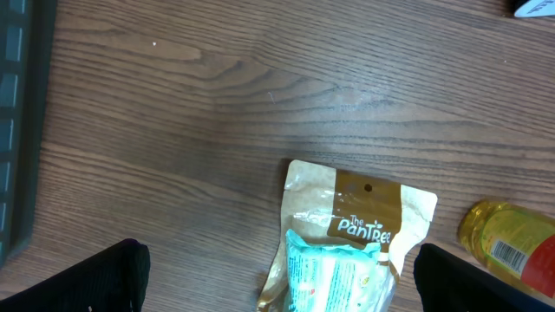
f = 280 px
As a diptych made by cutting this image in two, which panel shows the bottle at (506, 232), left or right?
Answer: Right
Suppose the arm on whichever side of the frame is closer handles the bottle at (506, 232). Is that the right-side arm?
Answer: Yes
